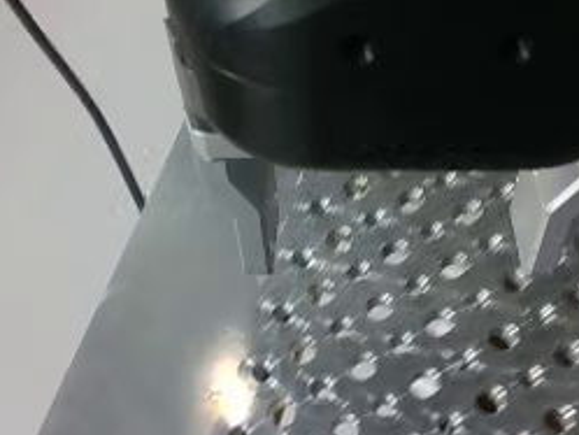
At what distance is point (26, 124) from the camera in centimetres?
119.0

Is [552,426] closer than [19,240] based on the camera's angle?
Yes

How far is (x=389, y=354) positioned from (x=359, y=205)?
54 mm

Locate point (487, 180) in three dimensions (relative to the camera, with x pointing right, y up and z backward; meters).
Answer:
(0.069, 0.013, -0.242)

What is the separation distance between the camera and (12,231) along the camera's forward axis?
110.7 centimetres

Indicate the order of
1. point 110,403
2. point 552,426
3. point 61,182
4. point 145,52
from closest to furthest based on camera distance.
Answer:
point 552,426, point 110,403, point 61,182, point 145,52

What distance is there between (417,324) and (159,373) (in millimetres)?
85

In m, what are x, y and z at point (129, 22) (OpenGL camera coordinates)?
(-0.279, 0.342, -1.271)

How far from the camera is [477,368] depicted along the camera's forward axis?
21.6 centimetres

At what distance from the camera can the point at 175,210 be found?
0.844ft

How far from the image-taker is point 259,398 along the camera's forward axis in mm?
223

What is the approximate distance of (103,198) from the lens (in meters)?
1.11

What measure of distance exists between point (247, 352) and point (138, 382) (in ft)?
0.12

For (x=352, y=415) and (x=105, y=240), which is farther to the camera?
(x=105, y=240)

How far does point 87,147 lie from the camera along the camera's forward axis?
1153mm

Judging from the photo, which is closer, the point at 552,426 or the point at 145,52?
the point at 552,426

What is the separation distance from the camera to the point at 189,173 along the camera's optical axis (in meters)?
0.26

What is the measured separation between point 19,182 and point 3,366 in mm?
289

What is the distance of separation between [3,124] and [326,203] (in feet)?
3.51

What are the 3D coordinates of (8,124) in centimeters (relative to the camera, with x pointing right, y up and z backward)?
(-45.5, 15.1, -119.5)

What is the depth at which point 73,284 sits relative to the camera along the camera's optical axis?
1058 millimetres

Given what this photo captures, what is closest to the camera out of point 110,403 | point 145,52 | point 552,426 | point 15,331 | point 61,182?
point 552,426

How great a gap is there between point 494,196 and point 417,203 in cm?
2.7
